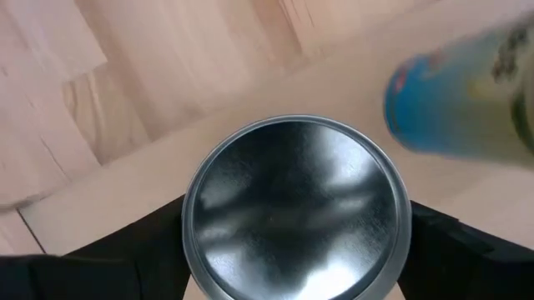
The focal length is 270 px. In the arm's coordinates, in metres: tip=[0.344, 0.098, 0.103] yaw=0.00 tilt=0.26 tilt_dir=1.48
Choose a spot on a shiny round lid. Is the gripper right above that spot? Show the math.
Shiny round lid: pixel (297, 223)
Where the gripper would land: (291, 198)
Gap right in the picture ≈ -0.001 m
Gap up in the picture ≈ -0.002 m
Picture right, in the arm's axes = (cos(yaw), sin(yaw)) = (cos(0.00), sin(0.00)) = (1.000, 0.000)
Picture up, in the arm's axes = (-sin(yaw), cos(yaw)) = (0.000, 1.000)
Move = gap right * picture right + gap up * picture up = -0.001 * (1.000, 0.000) + (-0.002) * (0.000, 1.000) = (-0.001, -0.002) m
Goal = tip + move = (0.344, 0.098) + (-0.001, -0.002) = (0.343, 0.096) m
Distance to move = sqrt((-0.001)^2 + (-0.002)^2) = 0.002 m
Lined up (within 0.02 m)? 0.002 < 0.02, so yes
